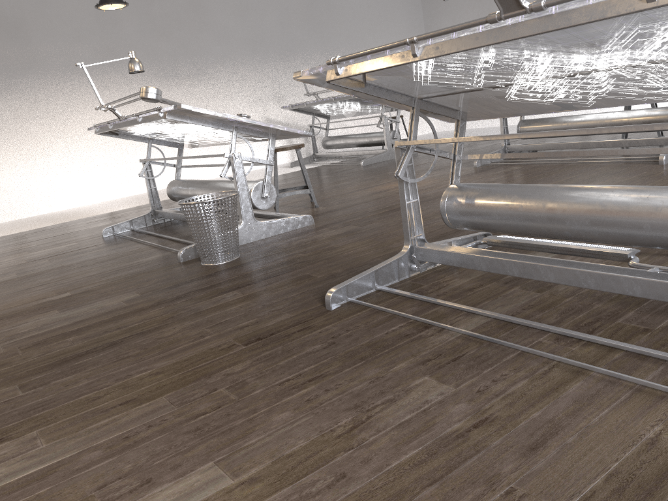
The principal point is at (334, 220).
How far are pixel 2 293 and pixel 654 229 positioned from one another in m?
3.34

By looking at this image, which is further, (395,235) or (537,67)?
(395,235)

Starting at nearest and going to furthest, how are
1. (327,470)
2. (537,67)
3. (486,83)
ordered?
(327,470), (537,67), (486,83)

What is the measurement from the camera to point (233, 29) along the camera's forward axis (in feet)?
29.5

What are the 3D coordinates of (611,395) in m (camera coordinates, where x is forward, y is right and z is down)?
(1.35, 0.65, 0.41)

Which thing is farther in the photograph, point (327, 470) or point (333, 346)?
point (333, 346)

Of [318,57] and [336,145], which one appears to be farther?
[318,57]

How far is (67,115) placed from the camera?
7666 mm

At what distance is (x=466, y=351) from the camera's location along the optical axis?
1.69 meters

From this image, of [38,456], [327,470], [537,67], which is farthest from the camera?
[537,67]

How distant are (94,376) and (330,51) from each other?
350 inches

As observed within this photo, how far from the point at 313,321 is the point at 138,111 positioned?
6933mm

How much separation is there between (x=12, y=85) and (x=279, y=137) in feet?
16.6

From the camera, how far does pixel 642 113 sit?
4.81 m

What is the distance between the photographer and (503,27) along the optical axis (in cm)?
146

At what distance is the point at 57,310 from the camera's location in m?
2.83

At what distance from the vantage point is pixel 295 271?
2.86m

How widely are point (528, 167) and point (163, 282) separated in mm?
3386

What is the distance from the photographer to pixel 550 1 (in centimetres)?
132

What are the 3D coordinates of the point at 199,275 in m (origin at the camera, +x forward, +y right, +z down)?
(3.07, -0.71, 0.29)

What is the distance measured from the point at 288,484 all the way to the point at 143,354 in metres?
1.04

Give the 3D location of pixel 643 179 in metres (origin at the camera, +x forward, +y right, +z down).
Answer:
(3.79, 2.03, -0.27)

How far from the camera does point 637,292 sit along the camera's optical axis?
1701 millimetres
